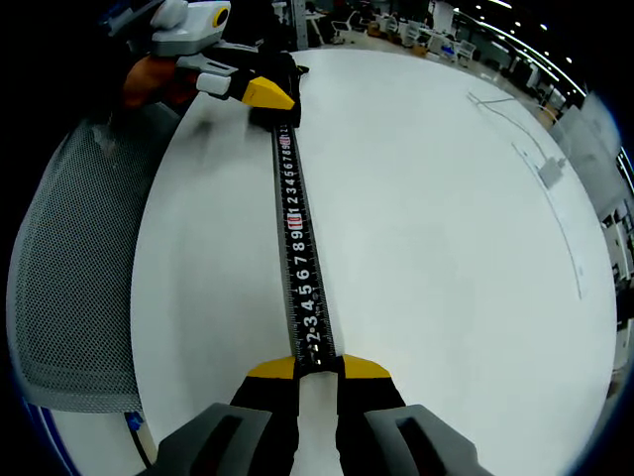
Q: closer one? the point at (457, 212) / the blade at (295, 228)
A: the blade at (295, 228)
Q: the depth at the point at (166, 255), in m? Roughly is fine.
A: 0.15 metres
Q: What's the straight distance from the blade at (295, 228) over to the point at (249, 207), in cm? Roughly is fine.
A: 6 centimetres
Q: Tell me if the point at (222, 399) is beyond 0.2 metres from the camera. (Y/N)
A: N
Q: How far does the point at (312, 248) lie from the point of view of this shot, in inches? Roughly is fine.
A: 5 inches
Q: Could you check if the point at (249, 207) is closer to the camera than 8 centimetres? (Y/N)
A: N
